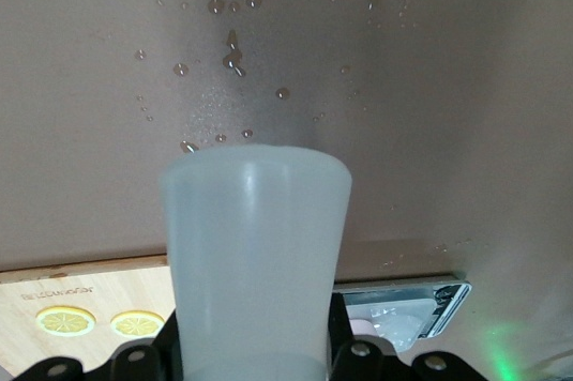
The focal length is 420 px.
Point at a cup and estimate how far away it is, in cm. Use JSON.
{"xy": [257, 212], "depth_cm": 12.4}
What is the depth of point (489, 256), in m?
0.517
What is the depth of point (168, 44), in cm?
27.5
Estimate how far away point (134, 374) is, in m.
0.105
